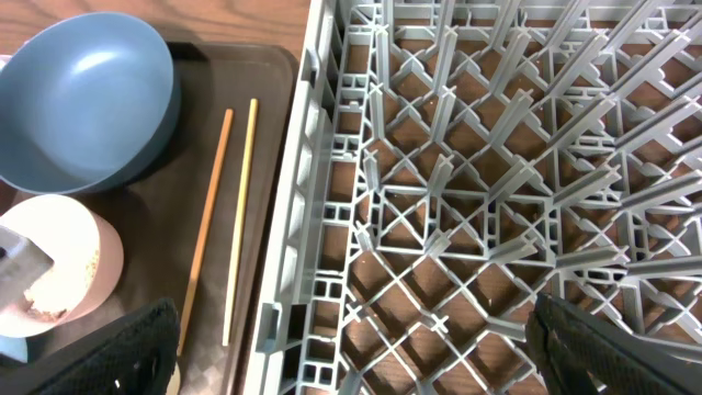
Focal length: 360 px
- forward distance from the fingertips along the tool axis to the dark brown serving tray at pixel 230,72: 337 millimeters
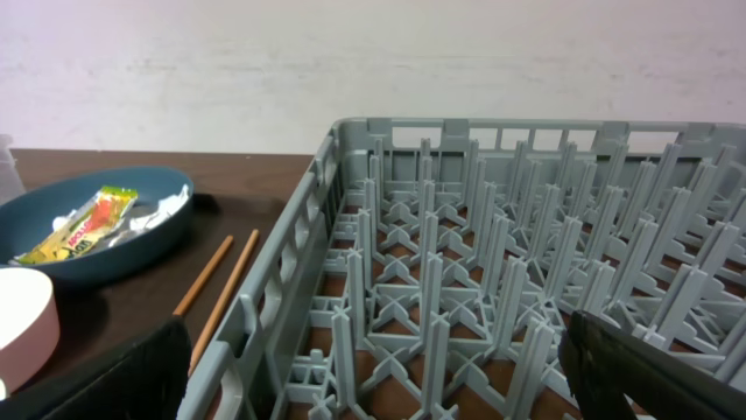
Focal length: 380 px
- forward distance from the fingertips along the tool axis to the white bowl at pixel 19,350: 117 millimeters
